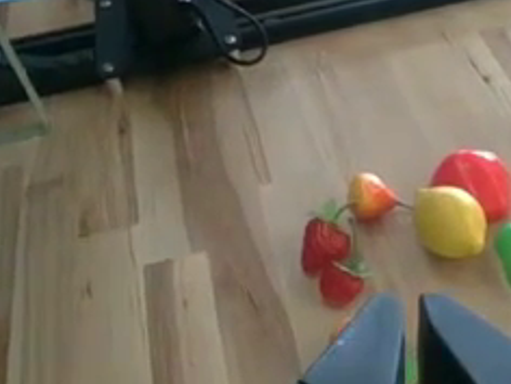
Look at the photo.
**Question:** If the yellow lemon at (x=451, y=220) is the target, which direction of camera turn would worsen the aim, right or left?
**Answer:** left

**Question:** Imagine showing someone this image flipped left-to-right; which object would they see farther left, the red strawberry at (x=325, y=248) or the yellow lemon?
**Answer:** the yellow lemon

